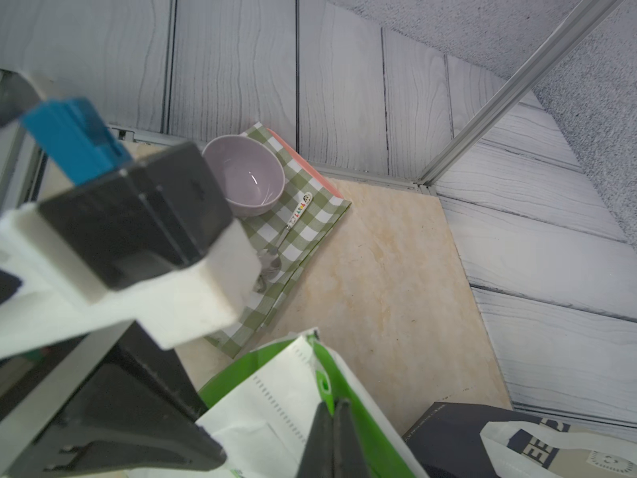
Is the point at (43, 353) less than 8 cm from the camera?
no
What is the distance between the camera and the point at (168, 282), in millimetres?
71 mm
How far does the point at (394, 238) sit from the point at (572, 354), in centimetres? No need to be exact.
33 cm
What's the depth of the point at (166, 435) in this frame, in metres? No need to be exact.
0.11 m
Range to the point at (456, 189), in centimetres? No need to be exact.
61 cm
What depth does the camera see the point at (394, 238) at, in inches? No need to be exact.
20 in
